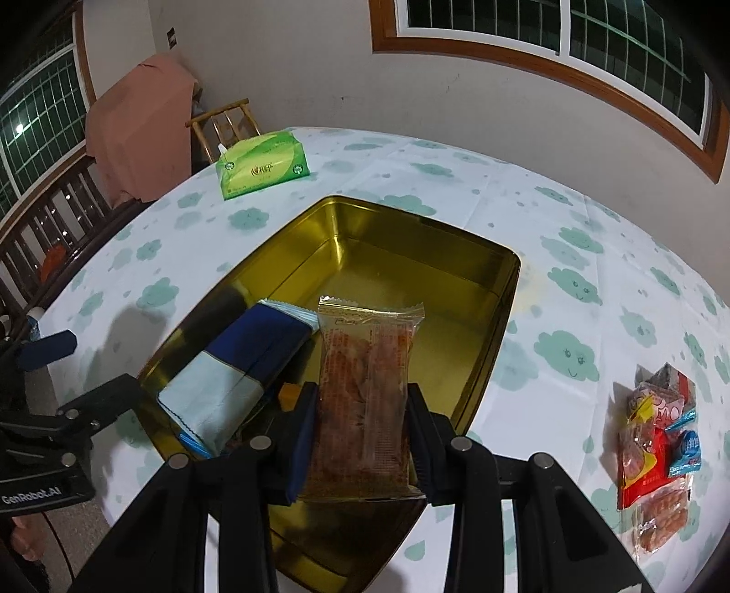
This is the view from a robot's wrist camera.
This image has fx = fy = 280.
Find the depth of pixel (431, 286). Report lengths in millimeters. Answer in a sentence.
Pixel (431, 286) is at a depth of 228 mm.

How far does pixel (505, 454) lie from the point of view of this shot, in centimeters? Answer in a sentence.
In camera coordinates, pixel (505, 454) has a depth of 14.4 cm.

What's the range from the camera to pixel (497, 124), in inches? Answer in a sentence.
Pixel (497, 124) appears at a camera distance of 31.3 in.

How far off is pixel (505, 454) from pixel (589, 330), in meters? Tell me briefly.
Straight-line distance, pixel (589, 330) to pixel (505, 454): 0.145 m.

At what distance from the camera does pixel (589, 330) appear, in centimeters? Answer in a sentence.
From the lens, pixel (589, 330) is about 19.0 cm away.

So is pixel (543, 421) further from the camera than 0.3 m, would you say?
No

